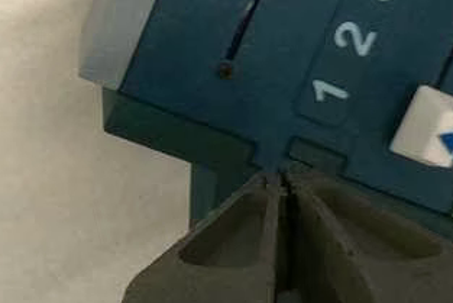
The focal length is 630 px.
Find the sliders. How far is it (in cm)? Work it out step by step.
Position in the image: (430, 128)
Endpoints: (417, 163), (450, 95)
Span in pixels = sqrt((450 - 417)^2 + (163 - 95)^2) = 76 px
Real span: about 2.0 cm
Distance from the camera = focal length * real span / span in pixels = 630 * 2.0 / 76 = 16.6 cm
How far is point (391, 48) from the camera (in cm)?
16.7
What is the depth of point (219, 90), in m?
0.16
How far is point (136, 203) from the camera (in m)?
0.25
